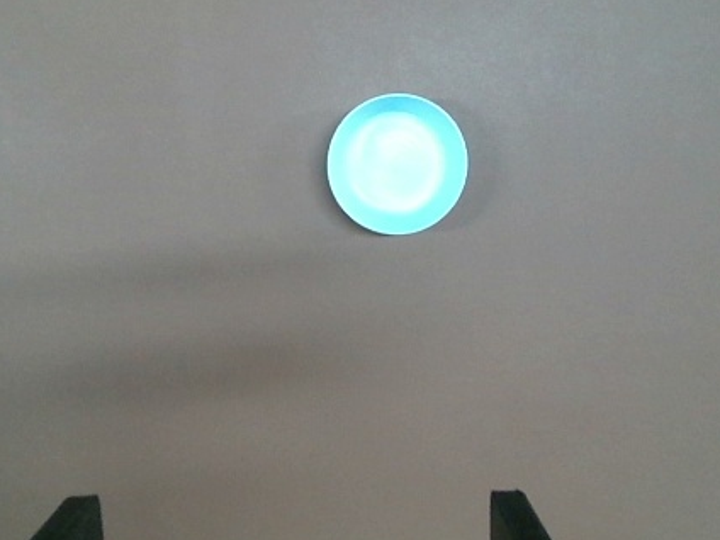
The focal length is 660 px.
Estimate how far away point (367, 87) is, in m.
0.593
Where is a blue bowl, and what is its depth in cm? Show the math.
Position in the image: (398, 155)
Edges: (397, 94), (397, 233)
Apparent span = 233 - 94 = 139 px
True span ≈ 12.2 cm
Depth = focal length × true span / apparent span = 660 × 12.2 / 139 = 57.9 cm
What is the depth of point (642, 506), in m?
0.654
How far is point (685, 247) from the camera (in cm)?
60.9
